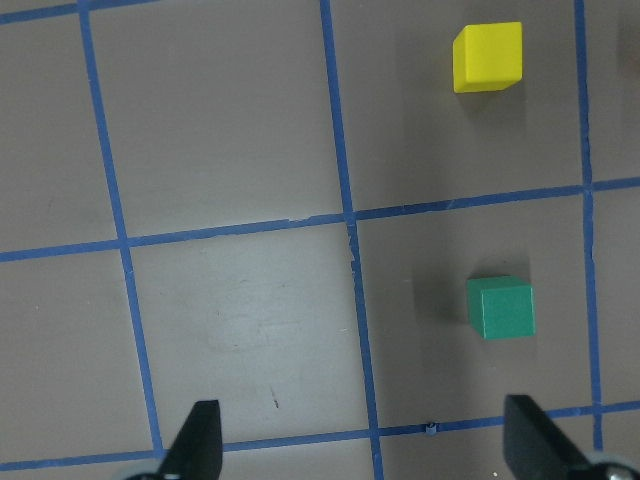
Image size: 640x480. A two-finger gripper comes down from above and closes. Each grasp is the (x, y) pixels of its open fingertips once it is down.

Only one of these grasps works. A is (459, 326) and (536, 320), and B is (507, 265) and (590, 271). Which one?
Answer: A

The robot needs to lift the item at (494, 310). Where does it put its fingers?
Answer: [[458, 311], [536, 304]]

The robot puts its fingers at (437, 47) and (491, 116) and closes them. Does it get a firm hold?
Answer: No

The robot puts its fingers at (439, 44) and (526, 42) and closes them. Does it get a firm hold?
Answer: Yes

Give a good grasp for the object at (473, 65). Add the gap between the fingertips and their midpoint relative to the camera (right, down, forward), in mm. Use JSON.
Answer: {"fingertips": [[439, 62], [526, 62]], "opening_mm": 82, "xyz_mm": [151, -168, 441]}

